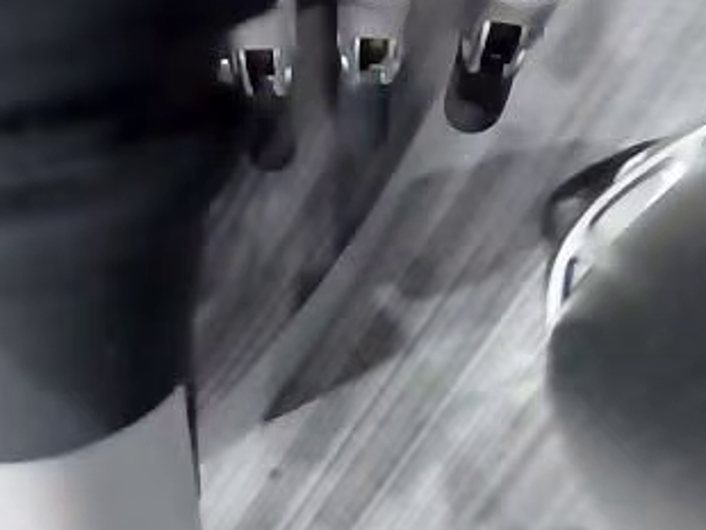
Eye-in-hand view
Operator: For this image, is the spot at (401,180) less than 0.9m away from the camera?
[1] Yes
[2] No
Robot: [1]
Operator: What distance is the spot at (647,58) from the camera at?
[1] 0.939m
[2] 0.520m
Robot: [2]
